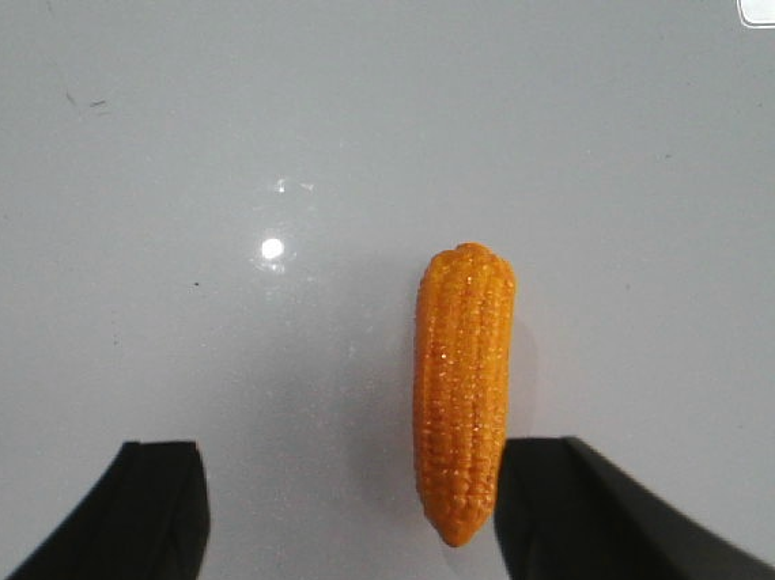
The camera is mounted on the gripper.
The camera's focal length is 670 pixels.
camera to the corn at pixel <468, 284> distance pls Its depth is about 30.8 centimetres.
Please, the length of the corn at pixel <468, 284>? 13.7 centimetres end to end.
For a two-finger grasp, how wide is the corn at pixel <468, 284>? Close to 4.1 centimetres.
